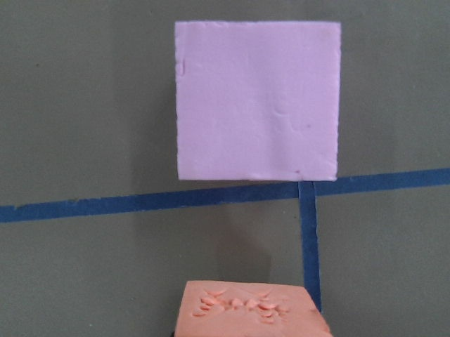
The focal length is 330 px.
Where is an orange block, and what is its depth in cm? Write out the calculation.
Pixel: (247, 312)
Opposite edges: (179, 308), (317, 308)
Span in pixels = 317 - 179 = 138 px
Real span: about 6.0 cm
Depth = focal length * real span / span in pixels = 330 * 6.0 / 138 = 14.3 cm
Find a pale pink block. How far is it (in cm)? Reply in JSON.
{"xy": [256, 100], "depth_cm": 12.3}
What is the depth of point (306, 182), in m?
0.186
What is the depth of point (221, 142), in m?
0.125
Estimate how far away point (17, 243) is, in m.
0.184
